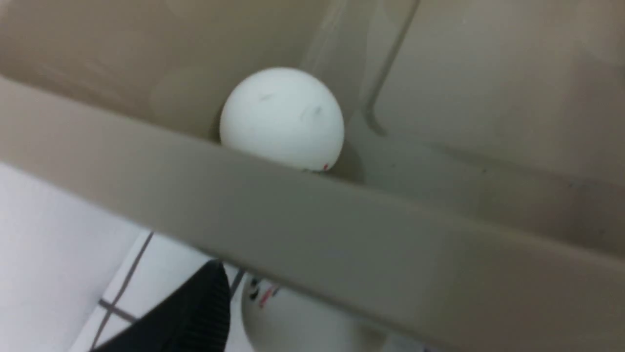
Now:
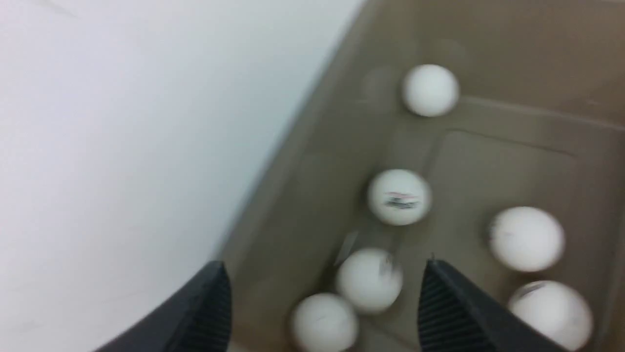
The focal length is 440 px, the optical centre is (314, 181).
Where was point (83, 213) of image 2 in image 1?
out of view
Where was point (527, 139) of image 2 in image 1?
out of view
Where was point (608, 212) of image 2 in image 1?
out of view
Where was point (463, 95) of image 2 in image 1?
out of view
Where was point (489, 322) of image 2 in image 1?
on the gripper
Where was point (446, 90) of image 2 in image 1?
out of view
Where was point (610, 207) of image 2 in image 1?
out of view
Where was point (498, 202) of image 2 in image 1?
out of view
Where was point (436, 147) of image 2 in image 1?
out of view
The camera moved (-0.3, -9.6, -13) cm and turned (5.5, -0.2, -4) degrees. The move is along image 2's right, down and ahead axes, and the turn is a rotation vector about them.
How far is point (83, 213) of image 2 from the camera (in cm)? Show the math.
Same point in image 1: out of view, so can't triangulate
Depth: about 17.7 cm
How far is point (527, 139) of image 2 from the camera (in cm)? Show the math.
Same point in image 1: out of view, so can't triangulate
Depth: about 32.9 cm
